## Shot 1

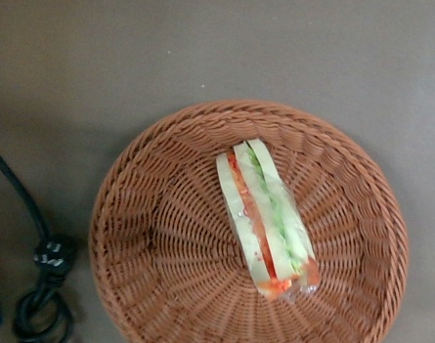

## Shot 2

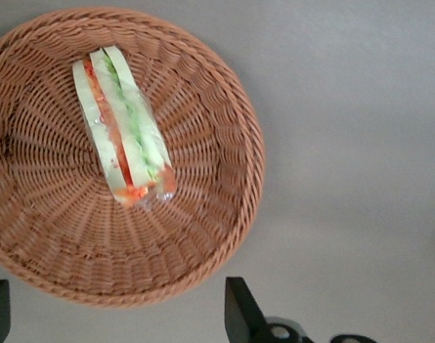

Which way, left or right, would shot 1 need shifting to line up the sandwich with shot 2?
Left.
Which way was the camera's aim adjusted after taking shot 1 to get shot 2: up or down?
Down.
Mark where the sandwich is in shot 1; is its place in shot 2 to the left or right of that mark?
Left.
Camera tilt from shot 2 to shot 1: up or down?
Up.
